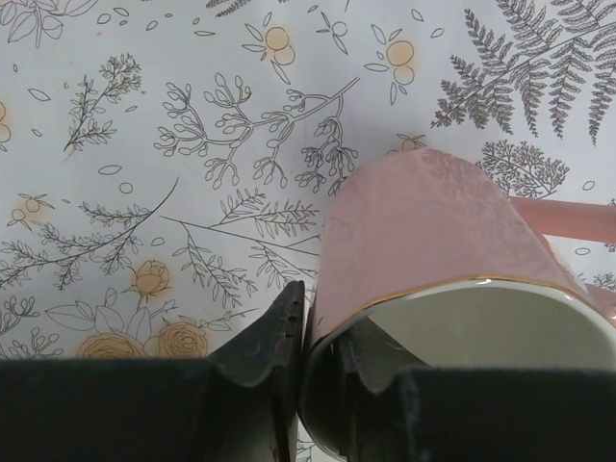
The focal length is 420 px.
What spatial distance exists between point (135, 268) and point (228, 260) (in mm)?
49

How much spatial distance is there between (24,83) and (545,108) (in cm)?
24.9

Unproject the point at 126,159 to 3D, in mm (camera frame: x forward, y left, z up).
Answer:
(205, 88, 35)

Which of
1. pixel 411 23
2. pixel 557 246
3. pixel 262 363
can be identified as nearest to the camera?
pixel 262 363

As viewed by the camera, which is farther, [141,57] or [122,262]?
[122,262]

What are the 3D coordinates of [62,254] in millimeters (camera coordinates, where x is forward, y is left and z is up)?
(215, 126, -12)

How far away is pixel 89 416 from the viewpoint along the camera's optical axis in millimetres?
31

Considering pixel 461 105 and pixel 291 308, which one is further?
pixel 461 105

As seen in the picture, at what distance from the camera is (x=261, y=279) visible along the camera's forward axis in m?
0.217

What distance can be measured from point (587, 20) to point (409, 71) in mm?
87

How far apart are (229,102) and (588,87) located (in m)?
0.174

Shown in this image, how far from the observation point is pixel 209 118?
20.0 cm

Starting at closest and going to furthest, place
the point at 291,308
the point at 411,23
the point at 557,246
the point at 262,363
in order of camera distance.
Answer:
the point at 262,363
the point at 291,308
the point at 411,23
the point at 557,246

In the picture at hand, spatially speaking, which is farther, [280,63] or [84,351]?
[84,351]

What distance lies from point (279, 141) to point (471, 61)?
0.099m

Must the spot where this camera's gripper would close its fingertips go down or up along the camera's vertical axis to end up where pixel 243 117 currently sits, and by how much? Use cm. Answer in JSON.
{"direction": "up", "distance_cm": 7.5}

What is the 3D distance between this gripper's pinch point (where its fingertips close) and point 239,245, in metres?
0.076

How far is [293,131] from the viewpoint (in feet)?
0.661

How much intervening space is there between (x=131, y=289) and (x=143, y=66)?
4.36 inches

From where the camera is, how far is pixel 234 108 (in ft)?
0.654

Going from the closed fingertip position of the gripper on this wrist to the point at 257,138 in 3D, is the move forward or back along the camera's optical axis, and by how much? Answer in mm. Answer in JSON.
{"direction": "forward", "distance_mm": 53}

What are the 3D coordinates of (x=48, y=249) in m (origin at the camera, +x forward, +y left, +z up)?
(0.215, 0.132, -0.010)

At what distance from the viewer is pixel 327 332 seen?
0.094 m

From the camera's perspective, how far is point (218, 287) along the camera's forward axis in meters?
0.219

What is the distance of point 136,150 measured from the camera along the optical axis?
0.668 feet

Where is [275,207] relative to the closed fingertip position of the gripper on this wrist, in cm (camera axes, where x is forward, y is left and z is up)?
(6.0, 2.0, 3.2)

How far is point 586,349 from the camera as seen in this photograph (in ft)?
0.341
